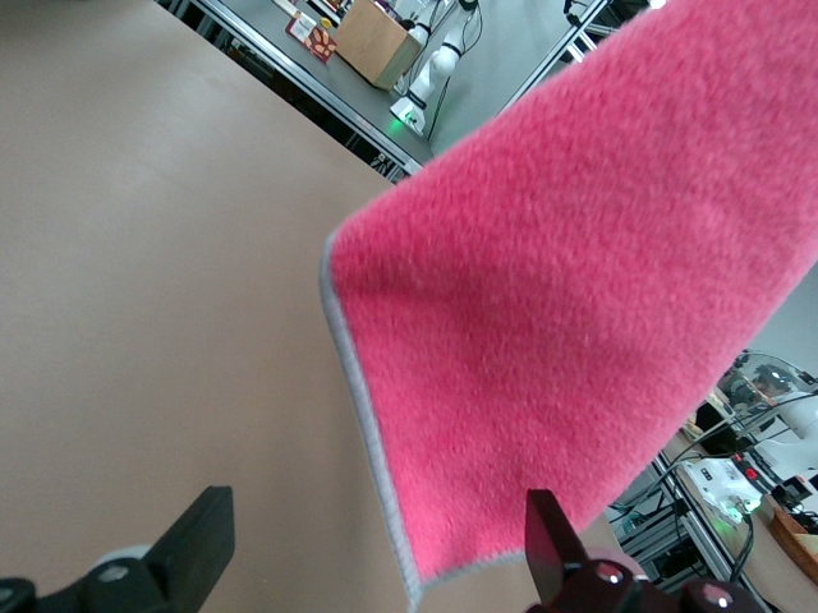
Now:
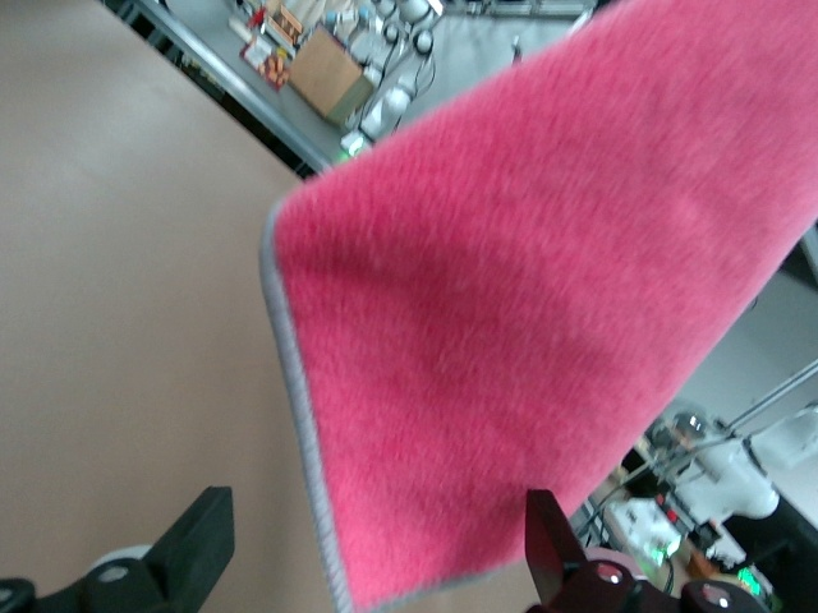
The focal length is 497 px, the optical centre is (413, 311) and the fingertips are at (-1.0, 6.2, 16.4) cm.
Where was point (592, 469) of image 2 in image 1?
[633, 455]
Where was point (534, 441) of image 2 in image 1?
[575, 431]
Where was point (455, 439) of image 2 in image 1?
[502, 431]
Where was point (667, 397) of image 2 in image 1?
[707, 386]
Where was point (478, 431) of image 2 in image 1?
[522, 423]
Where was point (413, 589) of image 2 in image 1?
[472, 561]
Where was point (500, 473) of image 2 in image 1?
[545, 460]
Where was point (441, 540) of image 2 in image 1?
[496, 519]
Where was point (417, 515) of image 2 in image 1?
[472, 497]
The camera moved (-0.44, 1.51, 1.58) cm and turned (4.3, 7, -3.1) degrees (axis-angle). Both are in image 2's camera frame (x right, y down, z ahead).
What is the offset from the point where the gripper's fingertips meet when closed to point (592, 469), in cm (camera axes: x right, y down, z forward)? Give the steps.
Same point in image 1: (633, 455)
Lens distortion: small
Without the rotation = (633, 455) rotated by (-4.3, -7, 3.1) degrees = (560, 499)
Disparity in x = 560 − 592 = -32 px
Pixels from centre = 560 − 413 = 147 px
Depth = (focal length × move right − pixels from centre × move ahead) / disparity = (497 × (-0.44) − 147 × 1.58) / (-32) = (-218.68 − 232.26) / (-32) = -450.94 / (-32) = 14.1 cm
Right of the camera = (x − centre x) × depth / focal length = (592 − 413) × 14.1 / 497 = 5.1 cm
Down from the camera = (y − centre y) × depth / focal length = (469 − 311) × 14.1 / 497 = 4.5 cm
Offset = (right, down, depth) − fingertips = (5.1, 4.5, 14.1) − (-1.0, 6.2, 16.4) = (6.1, -1.7, -2.3) cm
Between the fingers? no
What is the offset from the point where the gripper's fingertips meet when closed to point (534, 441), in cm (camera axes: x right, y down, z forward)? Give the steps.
Same point in image 1: (575, 431)
Lens distortion: small
Without the rotation = (575, 431) rotated by (-4.3, -7, 3.1) degrees = (505, 474)
Disparity in y = 474 − 441 = 33 px
Pixels from centre = 474 − 311 = 163 px
Depth = (focal length × move down − pixels from centre × move ahead) / disparity = (497 × 1.51 − 163 × 1.58) / 33 = (750.47 − 257.54) / 33 = 492.93 / 33 = 14.9 cm
Right of the camera = (x − centre x) × depth / focal length = (534 − 413) × 14.9 / 497 = 3.6 cm
Down from the camera = (y − centre y) × depth / focal length = (441 − 311) × 14.9 / 497 = 3.9 cm
Offset = (right, down, depth) − fingertips = (3.6, 3.9, 14.9) − (-1.0, 6.2, 16.4) = (4.6, -2.3, -1.5) cm
Between the fingers? no
